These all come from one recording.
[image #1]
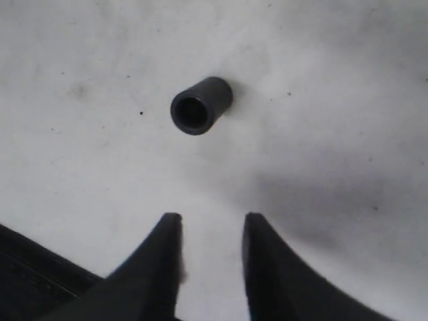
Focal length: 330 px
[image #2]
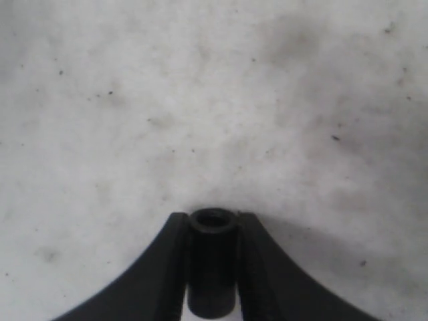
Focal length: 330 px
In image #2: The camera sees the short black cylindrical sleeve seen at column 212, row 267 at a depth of 105 millimetres.
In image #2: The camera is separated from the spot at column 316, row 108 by 107 millimetres.
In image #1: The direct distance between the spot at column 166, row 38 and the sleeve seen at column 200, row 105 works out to 40 millimetres.
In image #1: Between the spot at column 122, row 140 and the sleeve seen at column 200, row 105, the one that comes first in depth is the sleeve seen at column 200, row 105.
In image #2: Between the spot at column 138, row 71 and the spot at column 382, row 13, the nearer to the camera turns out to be the spot at column 382, row 13.
